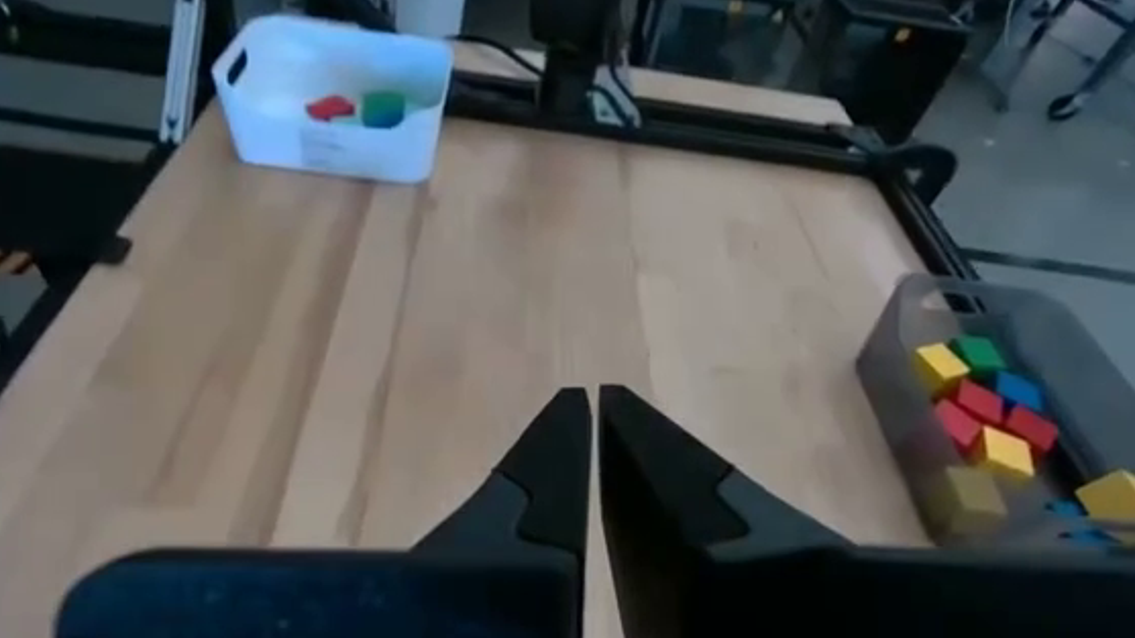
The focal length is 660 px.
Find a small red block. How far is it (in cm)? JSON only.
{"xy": [979, 398], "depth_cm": 48.1}
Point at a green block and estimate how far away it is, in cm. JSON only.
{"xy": [975, 347], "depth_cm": 52.0}
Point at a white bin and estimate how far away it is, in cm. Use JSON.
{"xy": [296, 60], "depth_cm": 63.8}
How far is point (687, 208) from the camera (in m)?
0.657
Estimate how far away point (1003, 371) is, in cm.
50.7
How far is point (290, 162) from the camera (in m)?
0.594
